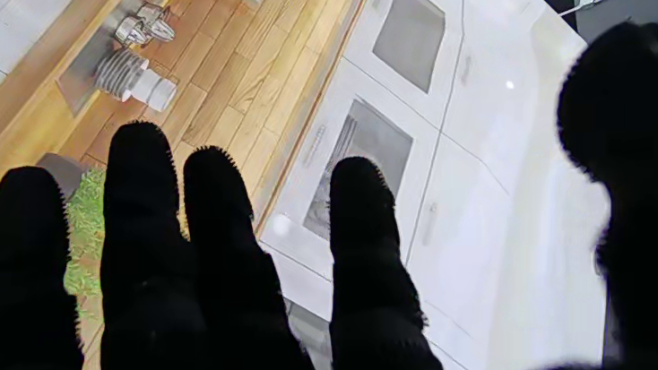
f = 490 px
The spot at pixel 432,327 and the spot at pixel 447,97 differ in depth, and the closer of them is the spot at pixel 432,327.
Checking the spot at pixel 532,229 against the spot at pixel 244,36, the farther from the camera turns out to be the spot at pixel 532,229.
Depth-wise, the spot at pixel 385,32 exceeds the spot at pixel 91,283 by 31 centimetres.
